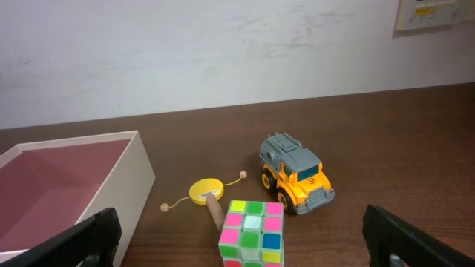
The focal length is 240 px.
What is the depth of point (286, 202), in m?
0.30
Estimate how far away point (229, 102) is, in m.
0.63
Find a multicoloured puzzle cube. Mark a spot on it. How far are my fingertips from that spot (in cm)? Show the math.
Where the fingertips would meet: at (234, 221), depth ≈ 9.5 cm
Multicoloured puzzle cube: at (251, 244), depth ≈ 21.3 cm
Forward = object depth - fingertip depth = 21.3 - 9.5 = 11.8 cm
Right of the fingertips ≈ 1.4 cm
Down from the fingertips ≈ 6.5 cm
Total distance = √(forward² + right² + down²) = √(11.8² + 1.4² + 6.5²) = 13.5 cm
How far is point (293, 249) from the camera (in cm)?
26.2
